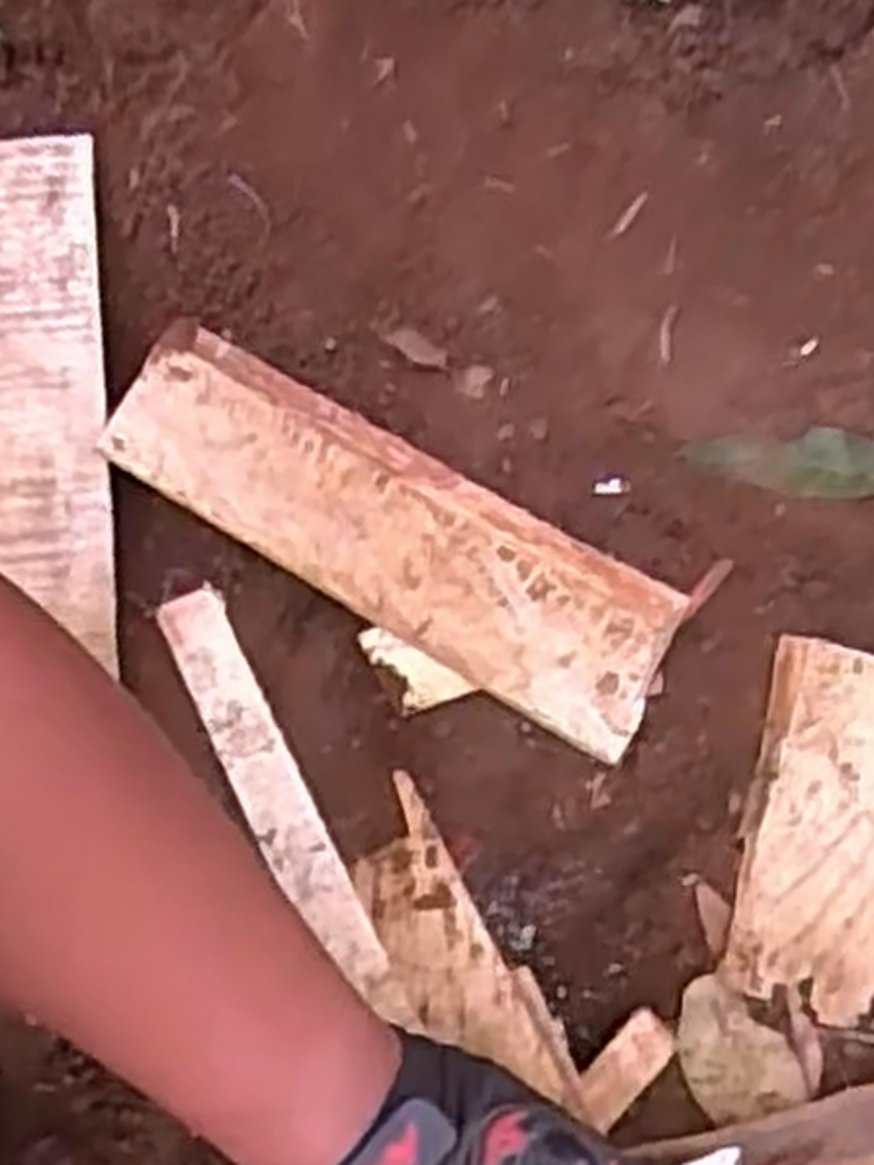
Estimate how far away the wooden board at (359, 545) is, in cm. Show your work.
Edges: (124, 393), (650, 687)
True span ~ 28.2 cm
Span in pixels = sqrt((650 - 124)**2 + (687 - 393)**2) = 603 px
Focal length ~ 1500 px
Distance = focal length * true span / span in pixels = 1500 * 28.2 / 603 = 70.1 cm
